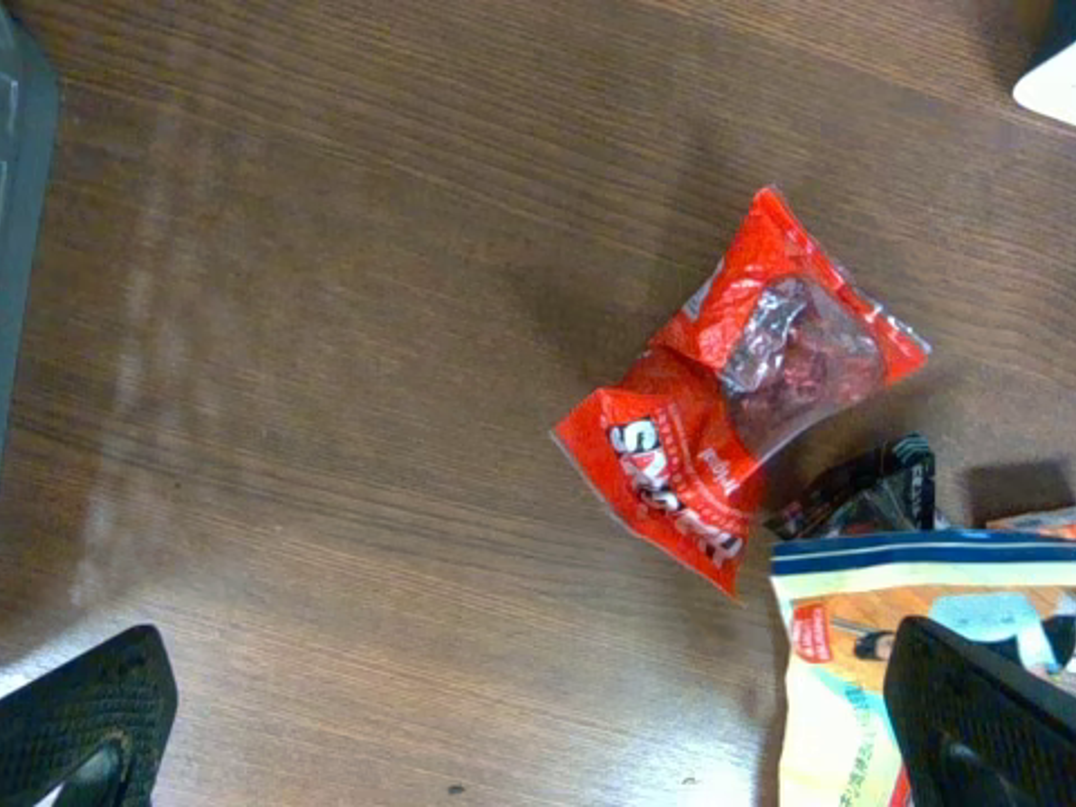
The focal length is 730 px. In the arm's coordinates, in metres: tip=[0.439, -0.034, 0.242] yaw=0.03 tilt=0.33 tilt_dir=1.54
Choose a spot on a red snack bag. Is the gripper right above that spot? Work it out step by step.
Red snack bag: pixel (781, 346)
Spot straight below the gripper: (521, 409)
Gap right in the image ≈ 0.109 m
Gap up in the image ≈ 0.033 m
Image right, in the arm's axes = (cos(yaw), sin(yaw)) = (cos(0.03), sin(0.03)) = (1.000, 0.030)
Image up, in the arm's axes = (-sin(yaw), cos(yaw)) = (-0.030, 1.000)
Move = gap right × image right + gap up × image up = 0.109 × (1.000, 0.030) + 0.033 × (-0.030, 1.000) = (0.108, 0.036) m
Goal = tip + move = (0.439, -0.034) + (0.108, 0.036) = (0.547, 0.002) m
Length of the move = √(0.108² + 0.036²) = 0.114 m
Lined up (within 0.02 m)? 0.114 ≥ 0.02, so no
